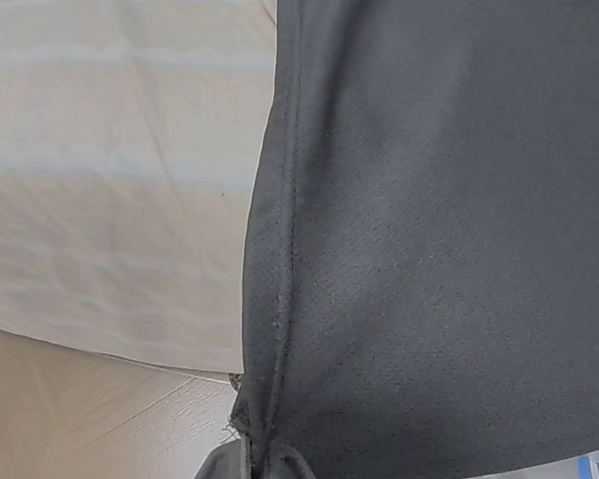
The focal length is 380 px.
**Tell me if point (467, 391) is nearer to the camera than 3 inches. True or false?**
False.

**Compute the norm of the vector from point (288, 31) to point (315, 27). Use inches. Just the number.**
0.6

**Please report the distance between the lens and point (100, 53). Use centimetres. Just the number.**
20.0

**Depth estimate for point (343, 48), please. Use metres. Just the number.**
0.195

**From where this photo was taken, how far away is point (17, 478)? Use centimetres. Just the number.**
39.9

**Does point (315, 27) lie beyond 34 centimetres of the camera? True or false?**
False.

